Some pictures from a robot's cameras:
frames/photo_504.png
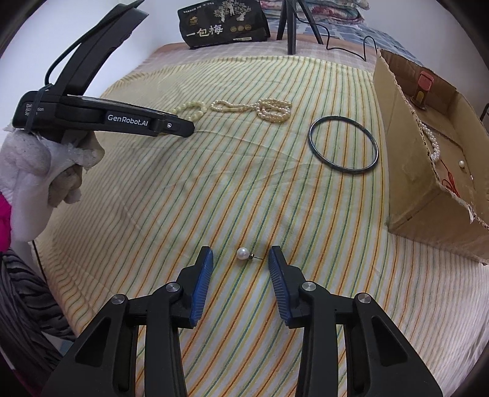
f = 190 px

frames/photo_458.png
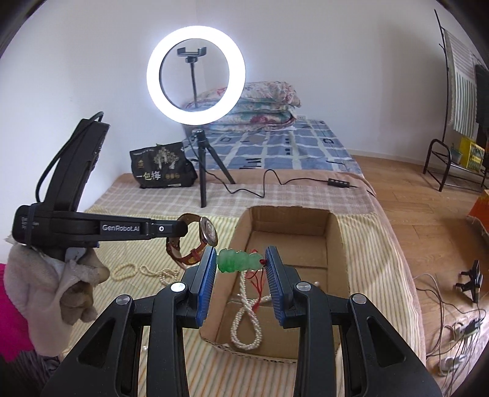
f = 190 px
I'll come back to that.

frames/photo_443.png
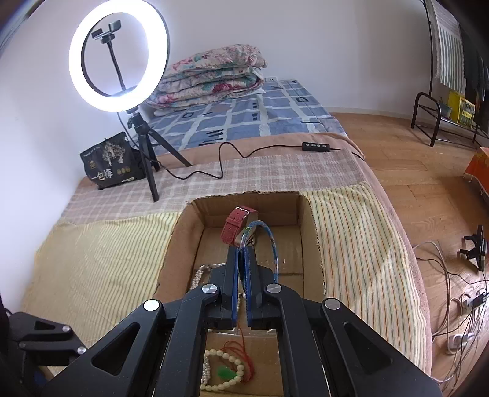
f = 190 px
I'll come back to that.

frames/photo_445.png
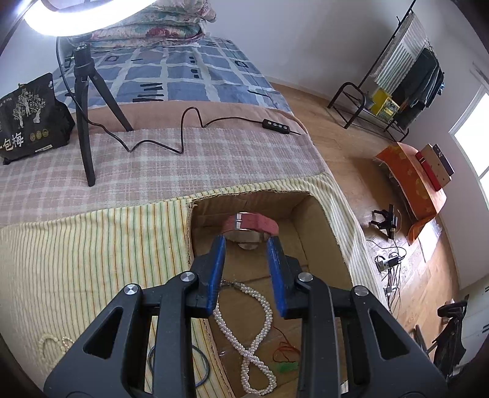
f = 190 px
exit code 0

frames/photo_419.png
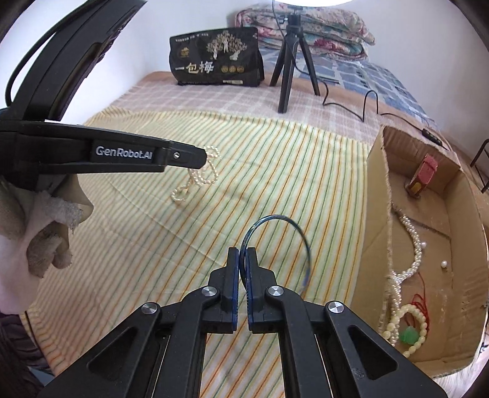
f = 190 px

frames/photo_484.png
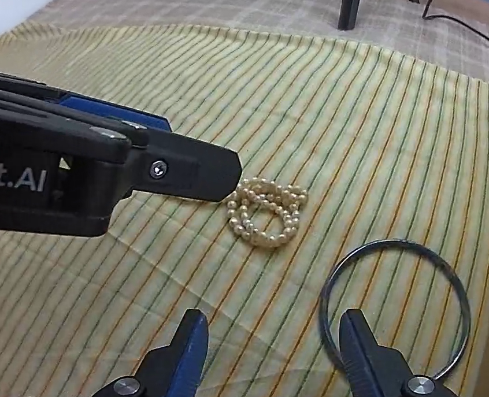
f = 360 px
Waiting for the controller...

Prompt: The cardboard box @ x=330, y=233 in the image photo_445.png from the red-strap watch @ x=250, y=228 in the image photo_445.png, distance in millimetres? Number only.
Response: 110

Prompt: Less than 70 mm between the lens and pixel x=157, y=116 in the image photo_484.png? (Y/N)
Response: N

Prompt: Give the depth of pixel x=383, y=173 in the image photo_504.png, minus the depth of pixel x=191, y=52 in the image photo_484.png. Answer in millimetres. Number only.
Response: -156

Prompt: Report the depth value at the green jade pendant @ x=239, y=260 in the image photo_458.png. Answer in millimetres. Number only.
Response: 119

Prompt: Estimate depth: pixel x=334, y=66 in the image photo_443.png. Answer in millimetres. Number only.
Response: 1058

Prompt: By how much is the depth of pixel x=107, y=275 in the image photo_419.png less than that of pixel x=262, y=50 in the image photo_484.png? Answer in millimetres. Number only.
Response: 120

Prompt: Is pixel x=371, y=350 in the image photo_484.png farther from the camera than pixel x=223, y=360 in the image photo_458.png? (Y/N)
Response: N

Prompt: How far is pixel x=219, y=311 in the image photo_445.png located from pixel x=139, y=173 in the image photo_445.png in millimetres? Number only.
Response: 218

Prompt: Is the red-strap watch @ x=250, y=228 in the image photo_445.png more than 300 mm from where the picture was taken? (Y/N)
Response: N

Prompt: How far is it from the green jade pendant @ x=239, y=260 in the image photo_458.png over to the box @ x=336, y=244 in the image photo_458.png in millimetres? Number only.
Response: 224

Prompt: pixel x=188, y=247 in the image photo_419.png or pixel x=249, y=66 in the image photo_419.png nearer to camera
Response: pixel x=188, y=247 in the image photo_419.png

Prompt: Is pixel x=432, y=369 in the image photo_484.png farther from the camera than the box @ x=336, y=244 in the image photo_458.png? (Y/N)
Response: N

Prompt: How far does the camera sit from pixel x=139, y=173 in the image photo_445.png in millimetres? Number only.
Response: 250

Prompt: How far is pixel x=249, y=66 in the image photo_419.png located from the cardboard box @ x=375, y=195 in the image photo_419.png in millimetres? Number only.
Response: 369

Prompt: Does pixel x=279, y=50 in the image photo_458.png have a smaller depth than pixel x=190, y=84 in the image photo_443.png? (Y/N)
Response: N

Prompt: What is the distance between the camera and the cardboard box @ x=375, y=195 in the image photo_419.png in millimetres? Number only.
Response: 158

